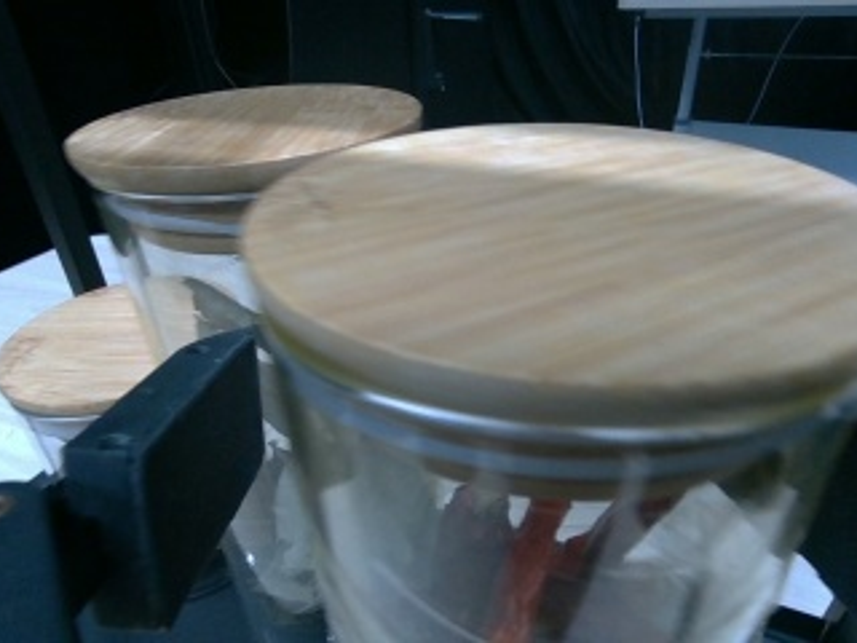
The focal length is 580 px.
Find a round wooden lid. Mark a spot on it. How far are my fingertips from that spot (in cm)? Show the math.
Where the fingertips would meet: pixel (484, 355), depth: about 11.2 cm
Round wooden lid: pixel (207, 143), depth: about 10.1 cm
Ahead = object depth - fingertip depth = 10.1 - 11.2 = -1.1 cm
Right of the fingertips: about -4.9 cm
Down from the fingertips: about -3.7 cm
Straight-line distance = sqrt(ahead^2 + right^2 + down^2) = sqrt((-1.1)^2 + (-4.9)^2 + (-3.7)^2) = 6.2 cm
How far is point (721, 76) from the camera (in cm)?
162.2
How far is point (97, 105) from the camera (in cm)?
131.2
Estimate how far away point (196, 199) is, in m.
0.094
